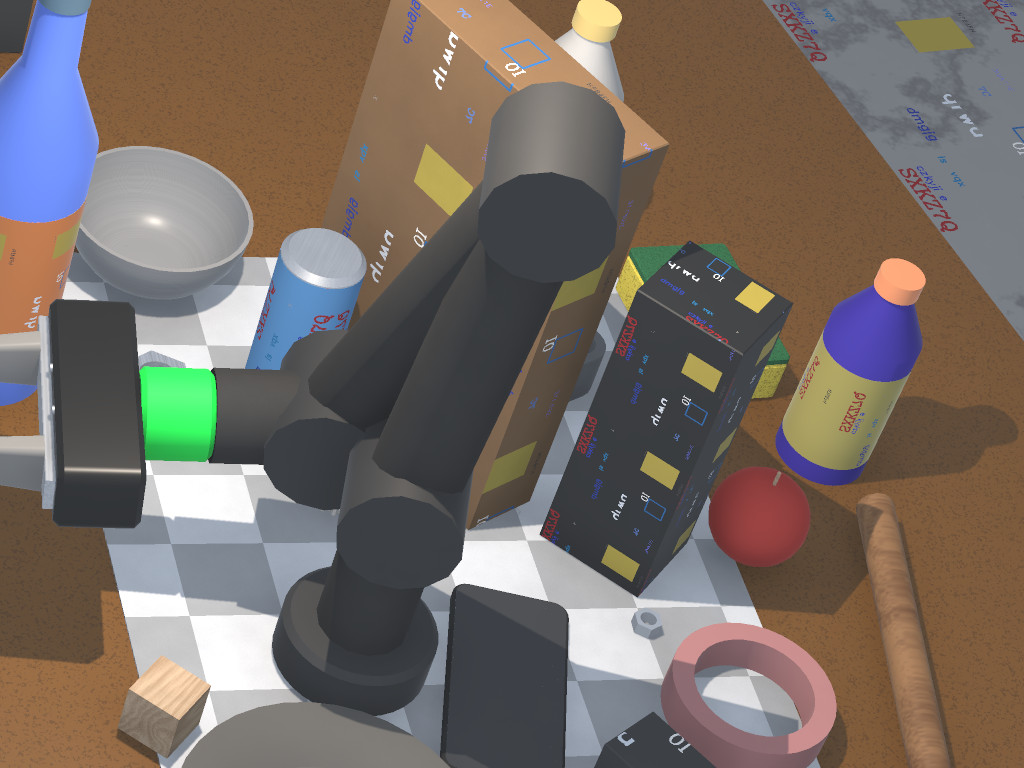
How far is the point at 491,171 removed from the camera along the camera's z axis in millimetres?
1628

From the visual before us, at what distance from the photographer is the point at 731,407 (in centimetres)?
192.0

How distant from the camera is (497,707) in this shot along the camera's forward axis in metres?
1.89

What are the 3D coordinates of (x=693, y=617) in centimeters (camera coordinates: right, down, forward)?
(11.2, 14.4, 199.8)

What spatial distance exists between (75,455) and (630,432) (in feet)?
1.16

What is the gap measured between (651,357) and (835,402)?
0.22 meters

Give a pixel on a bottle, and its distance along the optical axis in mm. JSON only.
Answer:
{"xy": [854, 378], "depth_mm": 2063}

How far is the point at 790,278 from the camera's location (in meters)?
2.27

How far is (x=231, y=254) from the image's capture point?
2084 millimetres

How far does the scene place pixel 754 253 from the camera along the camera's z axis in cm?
228.4

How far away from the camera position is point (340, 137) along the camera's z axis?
2.25m

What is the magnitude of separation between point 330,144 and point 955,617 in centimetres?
54.6

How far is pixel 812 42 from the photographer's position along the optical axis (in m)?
3.78

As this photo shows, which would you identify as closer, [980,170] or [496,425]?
[496,425]

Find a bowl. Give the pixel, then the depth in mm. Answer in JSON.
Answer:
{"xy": [161, 222], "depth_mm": 2117}

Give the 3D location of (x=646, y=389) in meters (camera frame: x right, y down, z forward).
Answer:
(0.079, 0.003, 1.911)

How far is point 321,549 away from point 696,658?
235mm

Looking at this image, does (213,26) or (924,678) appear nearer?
(924,678)

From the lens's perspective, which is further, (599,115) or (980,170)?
(980,170)
